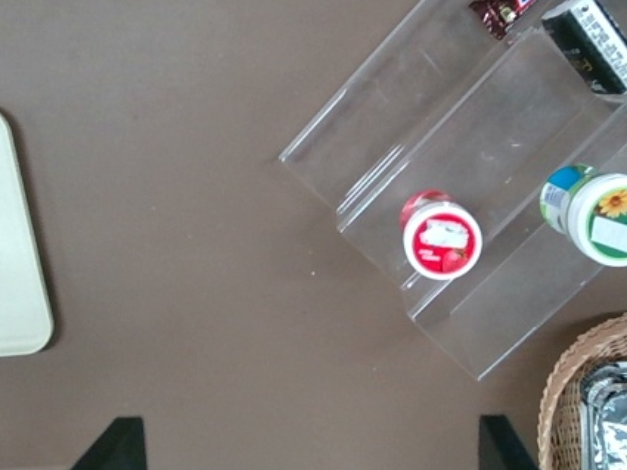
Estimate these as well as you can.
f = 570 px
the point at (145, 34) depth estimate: 550 mm
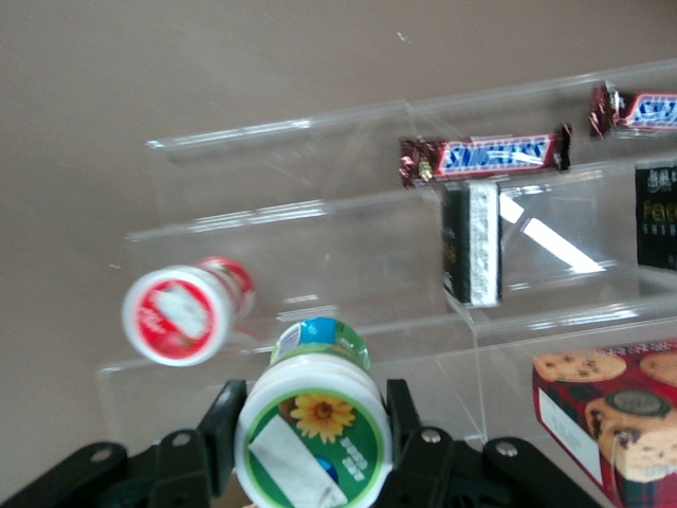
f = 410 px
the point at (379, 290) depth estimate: 391 mm
